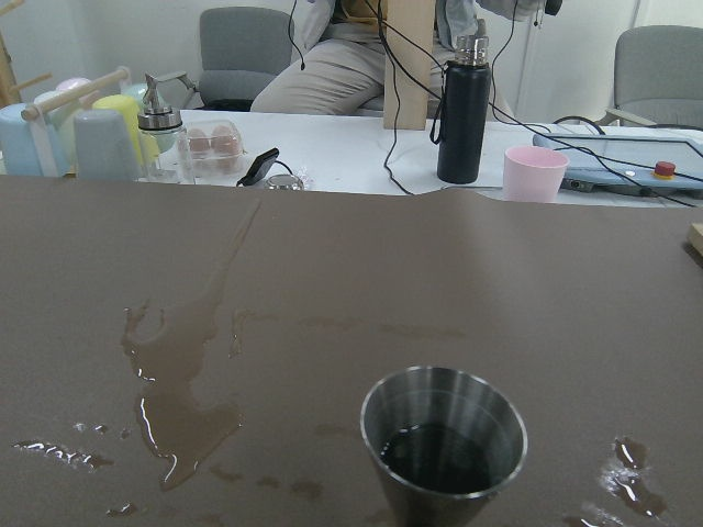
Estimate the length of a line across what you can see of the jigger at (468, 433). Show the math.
Actual size: about 4.6 cm
Opposite edges: (376, 470), (519, 413)
Apparent size = sqrt((519 - 376)^2 + (470 - 413)^2) = 154 px
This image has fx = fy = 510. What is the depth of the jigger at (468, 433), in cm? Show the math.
Distance = focal length * actual size / apparent size = 510 * 4.6 / 154 = 15.2 cm
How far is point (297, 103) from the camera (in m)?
1.287
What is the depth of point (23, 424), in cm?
29.1
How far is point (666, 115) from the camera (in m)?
1.870
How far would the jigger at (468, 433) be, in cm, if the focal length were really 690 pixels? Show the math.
Distance = focal length * actual size / apparent size = 690 * 4.6 / 154 = 20.6 cm
